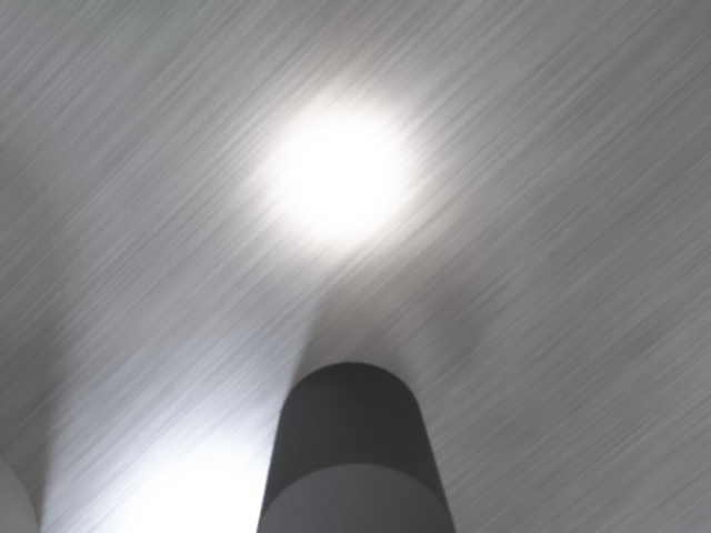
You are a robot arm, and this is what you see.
Report the point-to-point distance between the spot at (609, 232) and the cylinder at (352, 459).
Options: 9 cm | 5 cm | 17 cm | 30 cm
9 cm

What's the distance to the cylinder at (352, 459) from the camera position?
Options: 17 cm | 11 cm
11 cm

Give me the range from the camera to the spot at (609, 232).
Options: 22 cm | 15 cm
15 cm

Let me know the depth of the spot at (251, 502).
Options: 10 cm | 17 cm
17 cm

How far from the camera would you say the spot at (317, 200) is?
Options: 9 cm | 15 cm | 5 cm | 26 cm
15 cm

How far away from the viewer does the spot at (291, 333) sit?
Options: 16 cm | 3 cm | 5 cm | 9 cm
16 cm

closer to camera: the spot at (460, 463) or the spot at (410, 17)?
Options: the spot at (460, 463) | the spot at (410, 17)
the spot at (410, 17)

